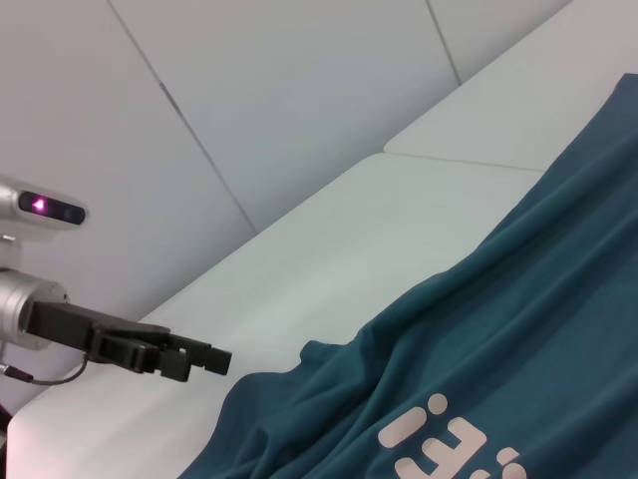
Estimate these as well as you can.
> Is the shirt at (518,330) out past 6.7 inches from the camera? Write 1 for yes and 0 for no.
1
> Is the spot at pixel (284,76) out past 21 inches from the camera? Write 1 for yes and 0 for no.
1
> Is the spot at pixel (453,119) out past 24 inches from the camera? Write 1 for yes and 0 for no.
1
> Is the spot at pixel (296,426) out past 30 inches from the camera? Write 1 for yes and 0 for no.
0
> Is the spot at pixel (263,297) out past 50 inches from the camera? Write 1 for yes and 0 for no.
0
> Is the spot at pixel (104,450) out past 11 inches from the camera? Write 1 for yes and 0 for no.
1
